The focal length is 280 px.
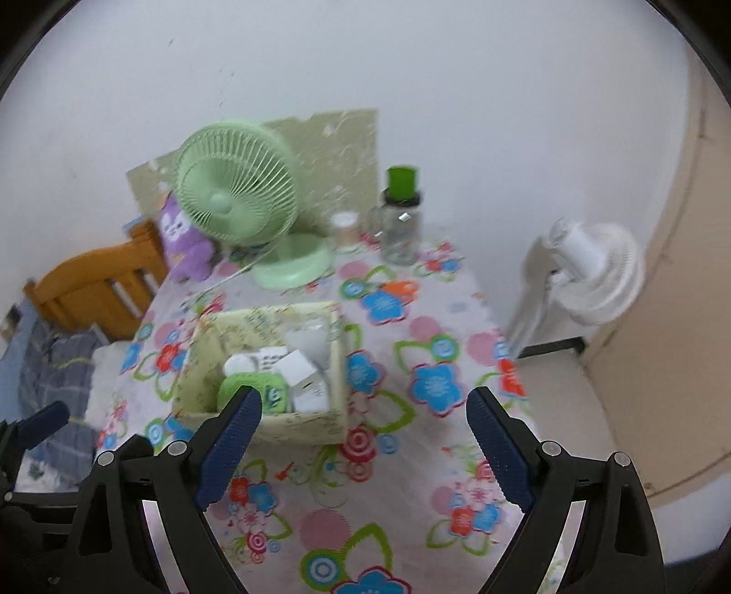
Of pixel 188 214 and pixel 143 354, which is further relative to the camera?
pixel 143 354

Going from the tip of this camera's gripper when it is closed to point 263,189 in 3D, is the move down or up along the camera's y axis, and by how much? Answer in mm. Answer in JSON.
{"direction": "up", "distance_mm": 200}

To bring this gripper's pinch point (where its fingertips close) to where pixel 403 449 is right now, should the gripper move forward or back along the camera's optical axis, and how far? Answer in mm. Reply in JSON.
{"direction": "forward", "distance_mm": 183}

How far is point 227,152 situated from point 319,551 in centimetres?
49.5

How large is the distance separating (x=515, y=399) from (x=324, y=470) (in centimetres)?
27.2

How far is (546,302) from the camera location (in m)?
0.639

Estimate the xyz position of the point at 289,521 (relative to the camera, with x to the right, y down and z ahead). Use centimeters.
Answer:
(-8.7, 24.3, 25.4)

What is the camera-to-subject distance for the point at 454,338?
0.421m

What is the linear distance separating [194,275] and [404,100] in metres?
0.579

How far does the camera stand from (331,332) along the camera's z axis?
321 millimetres

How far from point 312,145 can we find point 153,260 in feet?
1.646

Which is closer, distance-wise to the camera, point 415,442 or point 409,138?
point 415,442

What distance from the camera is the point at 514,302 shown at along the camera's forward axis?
870 millimetres

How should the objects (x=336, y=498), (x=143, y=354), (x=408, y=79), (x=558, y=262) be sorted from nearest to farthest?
(x=336, y=498), (x=408, y=79), (x=143, y=354), (x=558, y=262)

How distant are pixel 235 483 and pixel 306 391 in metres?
0.160

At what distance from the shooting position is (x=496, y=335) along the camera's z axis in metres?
0.419

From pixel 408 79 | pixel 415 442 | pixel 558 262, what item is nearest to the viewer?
pixel 415 442

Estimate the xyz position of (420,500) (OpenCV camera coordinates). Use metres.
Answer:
(0.065, 0.215, 0.267)

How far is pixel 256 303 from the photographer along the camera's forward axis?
0.502 metres

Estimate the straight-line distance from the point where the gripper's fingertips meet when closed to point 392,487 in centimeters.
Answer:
22.7

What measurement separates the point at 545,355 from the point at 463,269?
102.3 centimetres

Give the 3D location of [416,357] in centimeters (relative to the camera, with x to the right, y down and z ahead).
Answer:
(7.8, 6.5, 40.3)

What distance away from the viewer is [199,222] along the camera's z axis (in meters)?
0.383

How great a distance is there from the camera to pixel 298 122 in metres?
0.448

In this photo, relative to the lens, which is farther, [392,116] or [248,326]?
[392,116]

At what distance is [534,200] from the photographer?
59.2cm

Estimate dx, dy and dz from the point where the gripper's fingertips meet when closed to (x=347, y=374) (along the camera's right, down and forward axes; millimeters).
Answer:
(-23, 51, 261)
